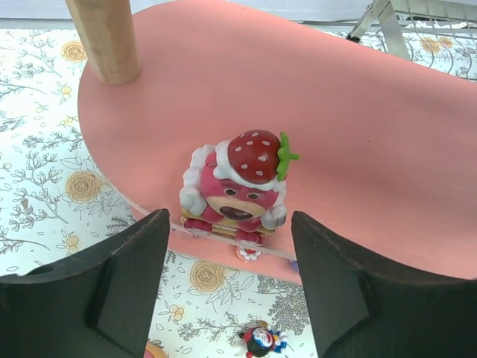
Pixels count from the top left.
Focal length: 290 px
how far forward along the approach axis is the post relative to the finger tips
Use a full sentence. Only counting the approach direction, the post is forward of the fingertip plane by 2.6 inches.
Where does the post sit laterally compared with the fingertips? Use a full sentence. The lateral shift required before the jaws line up with the post is 2.4 inches left.
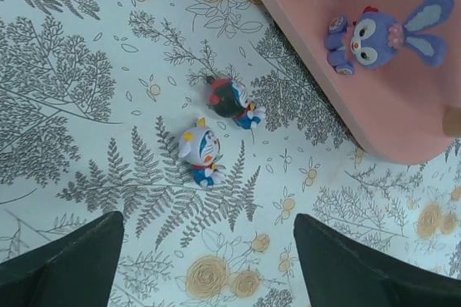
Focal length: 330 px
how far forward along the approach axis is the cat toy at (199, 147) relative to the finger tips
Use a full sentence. Only counting the approach direction, the cat toy at (199, 147) is forward of the fingertip plane by 3.2 inches.
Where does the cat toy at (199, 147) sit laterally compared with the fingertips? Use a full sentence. The lateral shift required before the jaws line up with the cat toy at (199, 147) is 0.3 inches left.
